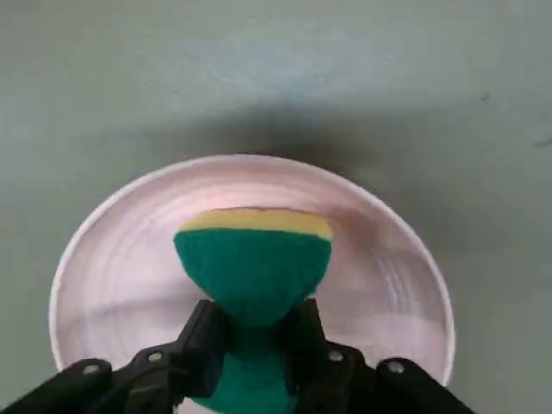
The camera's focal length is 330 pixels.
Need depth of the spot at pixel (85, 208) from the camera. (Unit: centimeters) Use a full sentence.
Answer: Measured from the camera, the spot at pixel (85, 208) is 17.3 centimeters away.
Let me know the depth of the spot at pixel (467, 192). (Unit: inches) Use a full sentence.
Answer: From the lens, the spot at pixel (467, 192) is about 6.3 inches away.
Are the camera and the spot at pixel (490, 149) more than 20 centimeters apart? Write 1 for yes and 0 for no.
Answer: 0
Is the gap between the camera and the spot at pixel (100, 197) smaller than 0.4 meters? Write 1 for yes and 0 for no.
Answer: 1
